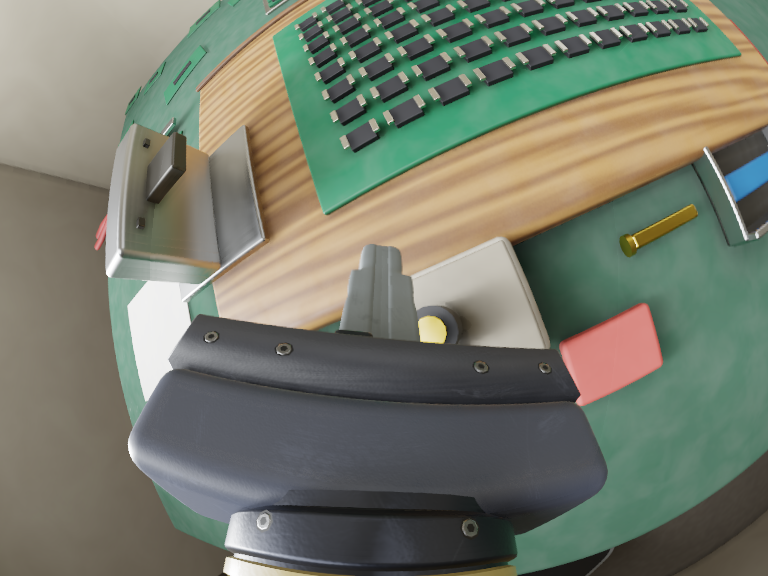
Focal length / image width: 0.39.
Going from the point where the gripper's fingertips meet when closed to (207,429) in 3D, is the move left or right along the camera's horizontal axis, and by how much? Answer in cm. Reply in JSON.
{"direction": "left", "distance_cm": 3.3}

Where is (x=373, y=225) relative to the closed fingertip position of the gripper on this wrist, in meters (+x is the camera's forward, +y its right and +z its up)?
(0.087, -0.007, 0.039)

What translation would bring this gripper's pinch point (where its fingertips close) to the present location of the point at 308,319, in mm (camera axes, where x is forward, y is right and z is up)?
(108, -68, -44)

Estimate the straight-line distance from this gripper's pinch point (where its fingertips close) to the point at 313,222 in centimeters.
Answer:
13.7

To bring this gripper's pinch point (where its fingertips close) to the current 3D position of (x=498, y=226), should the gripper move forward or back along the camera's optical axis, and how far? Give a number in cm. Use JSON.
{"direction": "forward", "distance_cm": 4.8}

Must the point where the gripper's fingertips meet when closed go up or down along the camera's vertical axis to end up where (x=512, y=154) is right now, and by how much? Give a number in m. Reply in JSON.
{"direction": "up", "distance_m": 0.093}

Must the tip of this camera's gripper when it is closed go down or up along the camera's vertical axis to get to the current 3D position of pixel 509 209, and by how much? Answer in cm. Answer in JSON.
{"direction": "up", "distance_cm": 4.5}

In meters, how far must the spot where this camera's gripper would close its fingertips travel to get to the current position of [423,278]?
0.069

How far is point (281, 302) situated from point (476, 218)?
0.197 meters

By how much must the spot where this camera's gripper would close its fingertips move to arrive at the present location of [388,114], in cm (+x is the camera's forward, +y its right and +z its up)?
(6.7, 0.6, 13.7)

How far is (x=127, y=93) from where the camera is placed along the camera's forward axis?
0.819 m

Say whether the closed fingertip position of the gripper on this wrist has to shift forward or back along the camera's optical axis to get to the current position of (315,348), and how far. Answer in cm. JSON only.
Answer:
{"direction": "back", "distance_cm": 9.1}

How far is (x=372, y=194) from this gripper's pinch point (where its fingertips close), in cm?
11.2

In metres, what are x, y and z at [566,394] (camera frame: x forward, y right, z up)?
(0.066, 0.049, -0.029)

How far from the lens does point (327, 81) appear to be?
0.269 m

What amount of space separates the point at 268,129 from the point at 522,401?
1.234 ft

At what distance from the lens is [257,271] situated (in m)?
0.299

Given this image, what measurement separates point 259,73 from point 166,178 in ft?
0.817

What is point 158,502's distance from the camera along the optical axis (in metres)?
0.910

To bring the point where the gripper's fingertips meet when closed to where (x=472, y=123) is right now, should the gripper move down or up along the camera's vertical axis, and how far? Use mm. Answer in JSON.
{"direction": "up", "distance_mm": 121}
